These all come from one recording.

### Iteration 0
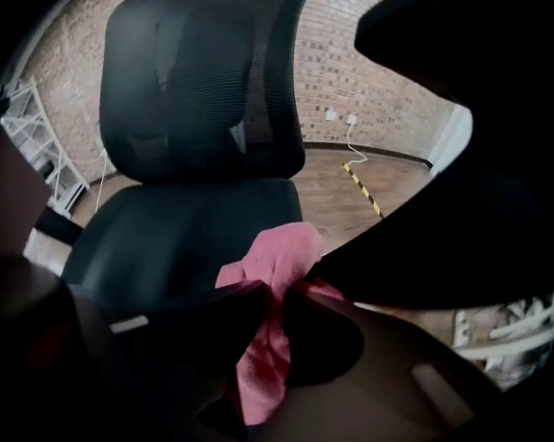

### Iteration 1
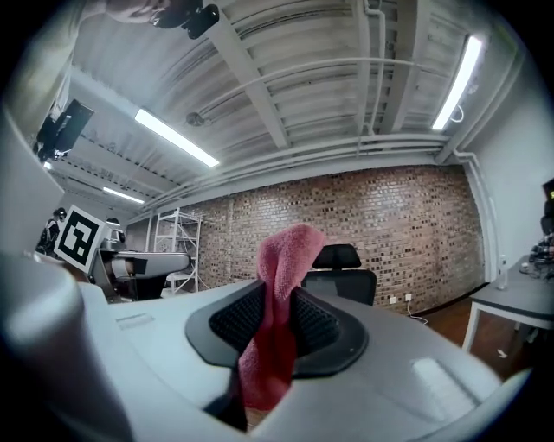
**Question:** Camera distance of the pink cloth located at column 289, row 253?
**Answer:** ~100 mm

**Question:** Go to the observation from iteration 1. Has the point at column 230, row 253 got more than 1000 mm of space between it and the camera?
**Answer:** yes

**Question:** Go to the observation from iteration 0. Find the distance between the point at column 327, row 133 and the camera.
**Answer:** ~1174 mm

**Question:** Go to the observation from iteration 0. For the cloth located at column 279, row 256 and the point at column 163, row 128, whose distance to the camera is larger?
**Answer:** the point at column 163, row 128

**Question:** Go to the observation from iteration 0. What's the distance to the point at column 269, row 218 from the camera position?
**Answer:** ~194 mm

